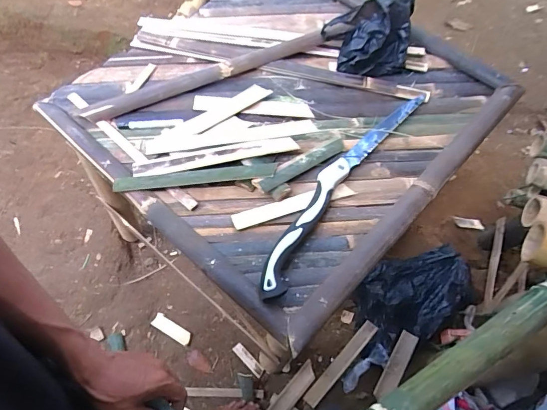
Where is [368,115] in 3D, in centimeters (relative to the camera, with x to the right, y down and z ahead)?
(21.4, -20.4, 90.3)

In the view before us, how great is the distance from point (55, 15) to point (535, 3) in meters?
2.593

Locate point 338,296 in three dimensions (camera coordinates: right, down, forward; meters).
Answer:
(0.111, 0.158, 0.678)

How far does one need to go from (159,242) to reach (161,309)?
25.4 cm

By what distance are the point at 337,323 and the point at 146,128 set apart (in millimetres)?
878

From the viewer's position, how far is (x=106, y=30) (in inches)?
79.17

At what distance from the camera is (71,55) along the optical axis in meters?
2.036

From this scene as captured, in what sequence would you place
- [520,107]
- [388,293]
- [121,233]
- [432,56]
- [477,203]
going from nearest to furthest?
[432,56], [388,293], [121,233], [477,203], [520,107]

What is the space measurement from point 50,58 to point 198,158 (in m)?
1.763

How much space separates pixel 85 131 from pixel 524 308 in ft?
2.921

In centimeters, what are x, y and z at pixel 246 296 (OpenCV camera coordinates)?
(-4.7, 15.8, 67.0)

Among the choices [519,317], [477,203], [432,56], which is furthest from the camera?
[477,203]

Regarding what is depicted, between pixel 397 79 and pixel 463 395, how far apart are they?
0.821m

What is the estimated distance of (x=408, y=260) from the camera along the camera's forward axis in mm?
1321

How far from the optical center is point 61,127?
83.1 centimetres

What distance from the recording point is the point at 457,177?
164.7cm

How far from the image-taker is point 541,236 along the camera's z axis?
908mm

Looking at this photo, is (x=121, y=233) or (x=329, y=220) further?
(x=121, y=233)

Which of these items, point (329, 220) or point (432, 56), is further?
point (432, 56)

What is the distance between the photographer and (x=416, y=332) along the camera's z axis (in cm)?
125.1

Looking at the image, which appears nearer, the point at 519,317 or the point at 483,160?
the point at 519,317

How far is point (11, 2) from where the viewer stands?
2.080 meters

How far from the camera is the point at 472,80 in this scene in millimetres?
954
